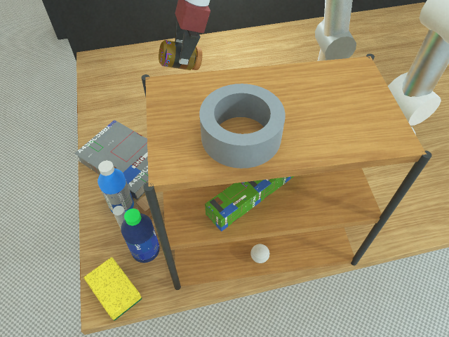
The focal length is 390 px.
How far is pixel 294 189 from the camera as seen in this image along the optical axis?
0.719m

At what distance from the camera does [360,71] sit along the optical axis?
0.639 metres

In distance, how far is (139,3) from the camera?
119.6cm

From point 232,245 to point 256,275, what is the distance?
8.2 centimetres

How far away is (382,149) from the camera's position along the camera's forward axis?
0.542 m

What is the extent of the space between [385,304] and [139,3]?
141.1cm

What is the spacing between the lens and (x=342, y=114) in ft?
1.910

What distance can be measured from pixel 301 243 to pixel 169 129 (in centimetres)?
44.1

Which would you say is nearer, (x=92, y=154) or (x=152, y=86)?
(x=152, y=86)

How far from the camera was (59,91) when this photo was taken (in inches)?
88.10

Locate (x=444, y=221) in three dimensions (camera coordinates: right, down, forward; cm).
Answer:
(51.3, 12.4, 90.1)

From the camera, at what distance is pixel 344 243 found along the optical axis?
852mm

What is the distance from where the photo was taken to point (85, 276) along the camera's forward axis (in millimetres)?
790

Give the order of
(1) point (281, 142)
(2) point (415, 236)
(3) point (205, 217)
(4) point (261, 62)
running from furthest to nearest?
1. (4) point (261, 62)
2. (2) point (415, 236)
3. (3) point (205, 217)
4. (1) point (281, 142)

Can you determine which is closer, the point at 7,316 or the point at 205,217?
the point at 205,217

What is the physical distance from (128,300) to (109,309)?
4.0 centimetres

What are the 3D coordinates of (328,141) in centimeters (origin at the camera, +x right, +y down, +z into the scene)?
(14.8, -3.8, 55.0)
